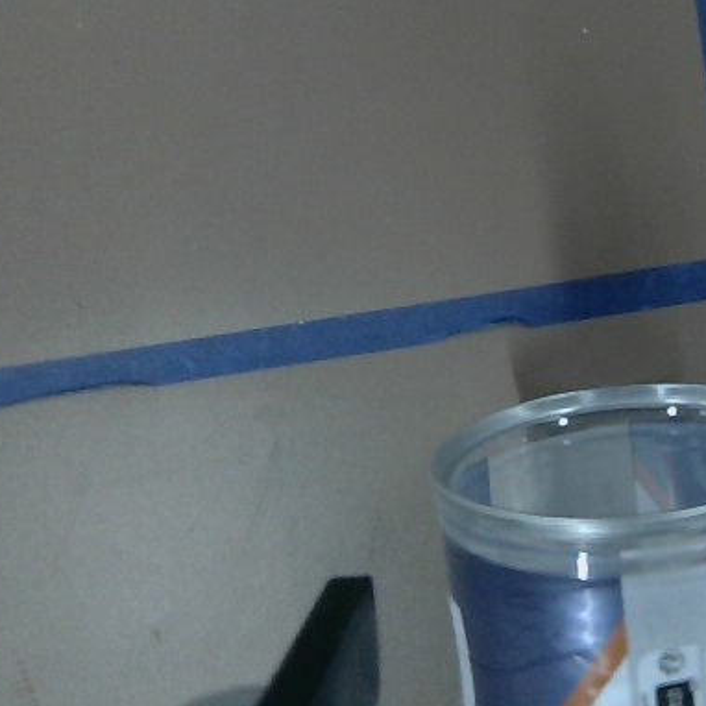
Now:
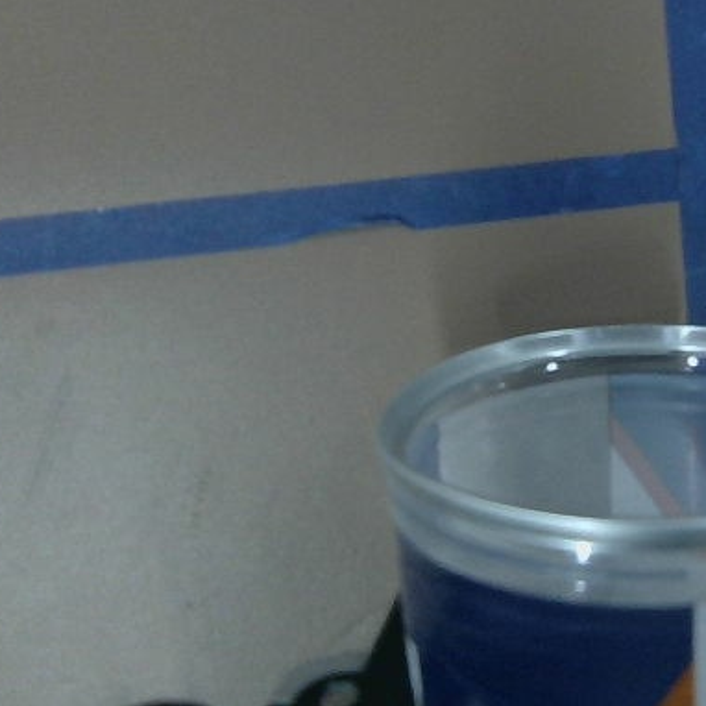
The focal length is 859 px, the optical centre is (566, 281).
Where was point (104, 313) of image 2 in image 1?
[303, 399]
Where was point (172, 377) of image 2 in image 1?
[353, 446]
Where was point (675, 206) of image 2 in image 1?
out of view
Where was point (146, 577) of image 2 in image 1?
hidden
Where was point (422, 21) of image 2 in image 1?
[532, 172]
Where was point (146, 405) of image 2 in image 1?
[334, 467]
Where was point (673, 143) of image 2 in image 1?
out of view
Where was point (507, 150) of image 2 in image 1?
[599, 264]
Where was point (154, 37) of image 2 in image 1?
[338, 196]
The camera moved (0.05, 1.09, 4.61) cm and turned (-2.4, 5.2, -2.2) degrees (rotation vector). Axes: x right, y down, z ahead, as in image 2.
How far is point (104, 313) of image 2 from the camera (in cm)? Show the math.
In image 1: (303, 399)
Lens distortion: small
Corrected for the turn = (303, 399) rotated by (2.4, -5.2, 2.2) degrees = (213, 354)
Shift in x = 213 − 104 = 109 px
Pixels from centre = 213 − 566 = -353 px
Depth = (focal length × move right − pixels from centre × move ahead) / shift = (859 × 0.05 − (-353) × 4.61) / 109 = (42.95 − (-1627.33)) / 109 = 1670.28 / 109 = 15.3 cm
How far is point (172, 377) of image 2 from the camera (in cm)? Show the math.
In image 1: (353, 446)
Lens distortion: small
Corrected for the turn = (353, 446) rotated by (2.4, -5.2, 2.2) degrees = (264, 403)
Shift in x = 264 − 172 = 92 px
Pixels from centre = 264 − 566 = -302 px
Depth = (focal length × move right − pixels from centre × move ahead) / shift = (859 × 0.05 − (-302) × 4.61) / 92 = (42.95 − (-1392.22)) / 92 = 1435.17 / 92 = 15.6 cm
